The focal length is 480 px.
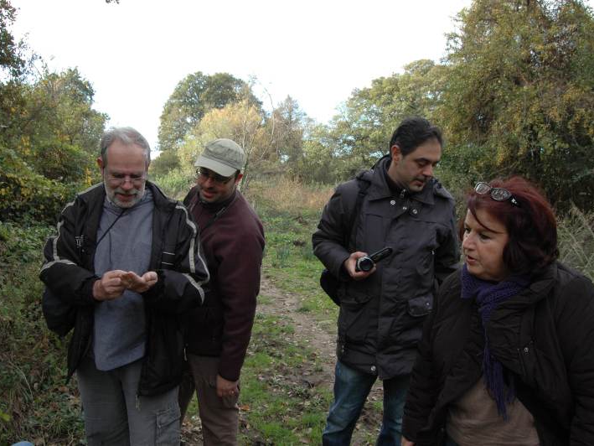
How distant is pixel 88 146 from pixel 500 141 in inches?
636

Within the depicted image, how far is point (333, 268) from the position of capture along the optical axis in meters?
2.62

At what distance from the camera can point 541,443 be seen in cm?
165

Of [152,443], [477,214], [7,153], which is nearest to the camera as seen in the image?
[477,214]

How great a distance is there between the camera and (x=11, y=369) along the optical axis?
3483 mm

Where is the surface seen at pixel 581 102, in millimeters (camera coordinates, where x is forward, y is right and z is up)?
(9327, 5561, 2353)

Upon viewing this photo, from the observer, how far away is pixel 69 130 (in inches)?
601

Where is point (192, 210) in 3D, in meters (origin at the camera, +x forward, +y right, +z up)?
(2.80, -0.61, 0.07)

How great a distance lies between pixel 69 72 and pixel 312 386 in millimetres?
17205

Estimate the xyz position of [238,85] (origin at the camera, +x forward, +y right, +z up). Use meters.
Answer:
(53.74, -6.55, 15.41)

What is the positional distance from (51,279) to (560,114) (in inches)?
390

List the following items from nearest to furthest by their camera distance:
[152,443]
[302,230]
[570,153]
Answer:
[152,443]
[570,153]
[302,230]

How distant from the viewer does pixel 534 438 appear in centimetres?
168

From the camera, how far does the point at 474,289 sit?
1774 millimetres

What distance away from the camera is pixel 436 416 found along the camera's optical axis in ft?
6.04

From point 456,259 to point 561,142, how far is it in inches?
327

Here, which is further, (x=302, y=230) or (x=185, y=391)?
(x=302, y=230)

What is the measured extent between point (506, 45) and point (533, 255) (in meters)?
10.5

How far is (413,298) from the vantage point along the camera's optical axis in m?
2.55

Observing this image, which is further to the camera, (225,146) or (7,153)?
(7,153)

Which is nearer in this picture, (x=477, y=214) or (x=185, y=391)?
(x=477, y=214)

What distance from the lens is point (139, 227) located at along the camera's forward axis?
238cm

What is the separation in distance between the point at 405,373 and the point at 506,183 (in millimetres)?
1250
